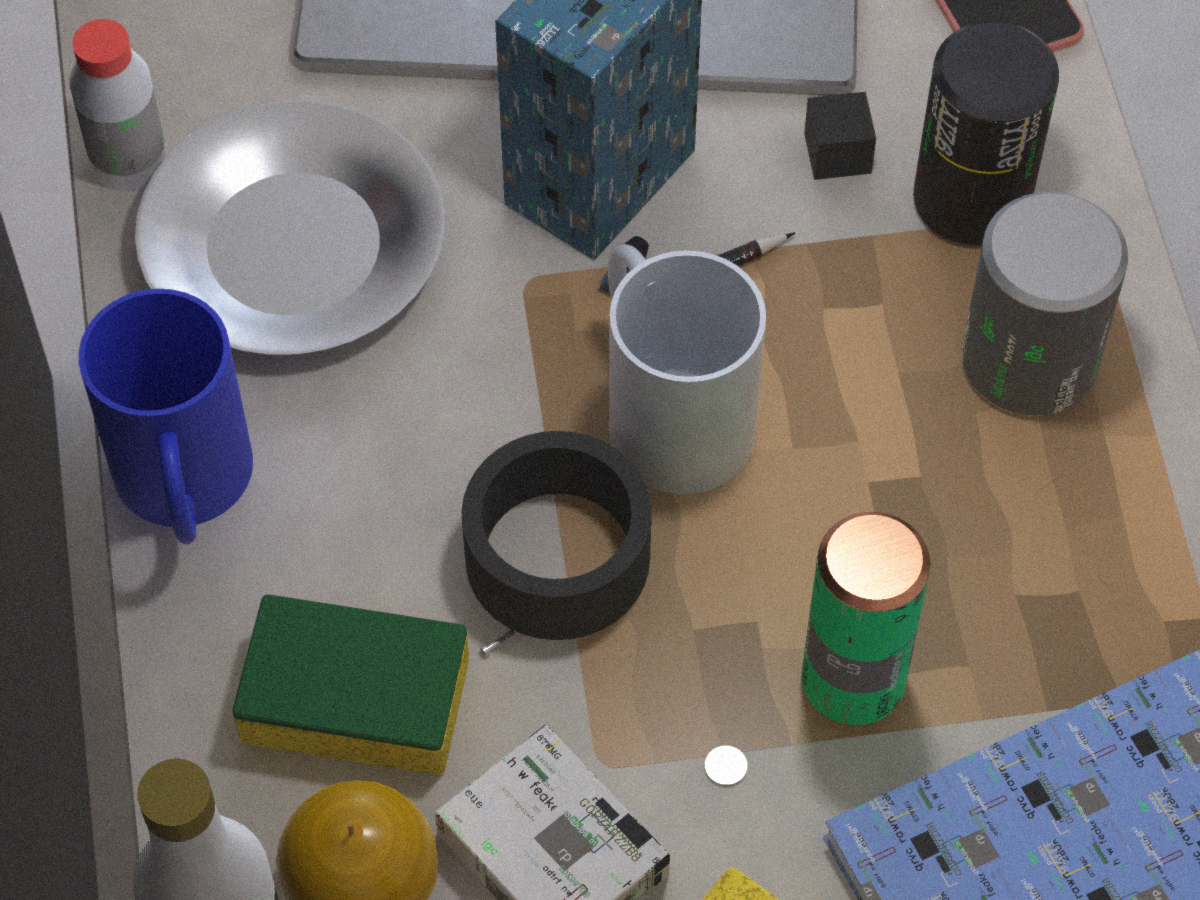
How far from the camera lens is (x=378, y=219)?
5.249ft

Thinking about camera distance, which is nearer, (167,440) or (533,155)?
(167,440)

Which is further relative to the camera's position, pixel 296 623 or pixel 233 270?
pixel 233 270

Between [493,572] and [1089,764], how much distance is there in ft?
1.017

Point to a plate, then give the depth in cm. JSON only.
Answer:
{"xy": [293, 224], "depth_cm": 159.9}

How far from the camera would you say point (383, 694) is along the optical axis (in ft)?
4.651

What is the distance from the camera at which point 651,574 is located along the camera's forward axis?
58.73 inches

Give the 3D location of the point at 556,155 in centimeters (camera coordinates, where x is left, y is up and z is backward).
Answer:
(2.3, 15.7, -153.1)

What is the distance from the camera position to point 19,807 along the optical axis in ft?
6.247

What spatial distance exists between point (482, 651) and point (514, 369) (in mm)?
172

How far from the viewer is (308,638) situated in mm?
1433

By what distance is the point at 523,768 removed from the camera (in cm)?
140.6

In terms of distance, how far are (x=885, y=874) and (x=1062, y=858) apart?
86 millimetres

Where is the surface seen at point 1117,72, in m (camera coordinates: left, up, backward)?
(-0.489, 0.356, -2.714)

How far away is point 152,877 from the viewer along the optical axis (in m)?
1.231

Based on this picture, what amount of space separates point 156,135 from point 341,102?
0.374ft

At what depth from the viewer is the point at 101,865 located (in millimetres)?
2310
